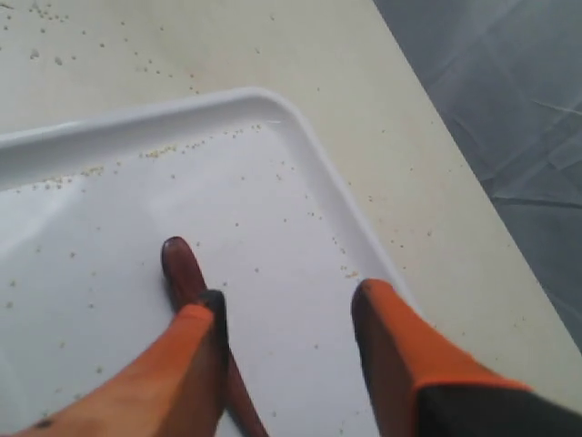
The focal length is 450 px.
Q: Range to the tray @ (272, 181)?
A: 0.243 meters
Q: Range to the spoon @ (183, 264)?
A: 0.189 meters
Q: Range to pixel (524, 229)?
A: 0.475 meters
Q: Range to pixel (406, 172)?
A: 0.311 meters
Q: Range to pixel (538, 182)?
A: 0.453 meters
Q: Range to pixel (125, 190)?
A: 0.197 meters
